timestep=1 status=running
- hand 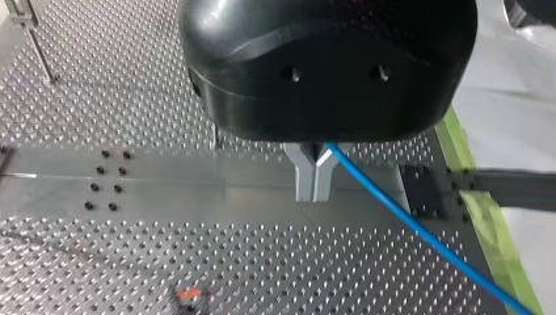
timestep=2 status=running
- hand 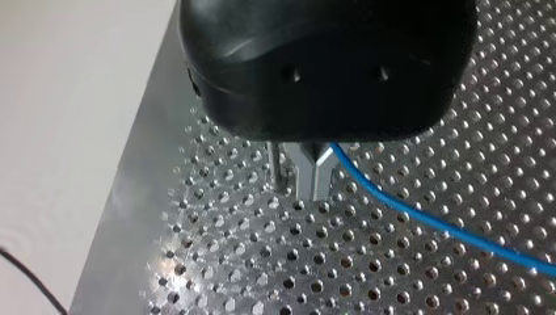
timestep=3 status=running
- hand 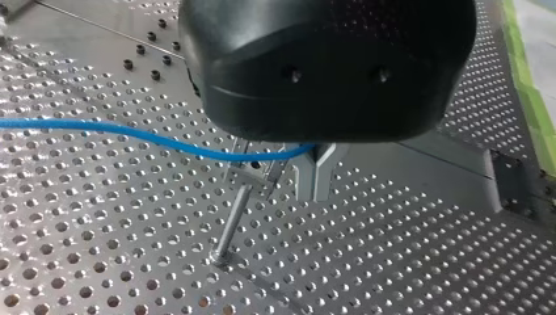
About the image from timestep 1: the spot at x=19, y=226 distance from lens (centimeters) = 50.7
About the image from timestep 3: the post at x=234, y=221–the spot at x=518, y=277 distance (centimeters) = 31.4
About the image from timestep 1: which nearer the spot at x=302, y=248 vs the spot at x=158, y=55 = spot at x=302, y=248
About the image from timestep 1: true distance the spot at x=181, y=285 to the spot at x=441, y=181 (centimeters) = 41.6
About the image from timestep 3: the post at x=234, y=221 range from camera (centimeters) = 28.3
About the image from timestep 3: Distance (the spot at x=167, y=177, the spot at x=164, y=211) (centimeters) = 3.5
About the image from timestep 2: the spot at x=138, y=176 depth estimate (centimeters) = 32.7
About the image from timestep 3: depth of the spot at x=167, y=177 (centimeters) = 35.9
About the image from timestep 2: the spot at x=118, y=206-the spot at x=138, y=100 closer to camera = spot at x=118, y=206
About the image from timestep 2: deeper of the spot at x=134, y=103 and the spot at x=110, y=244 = spot at x=134, y=103
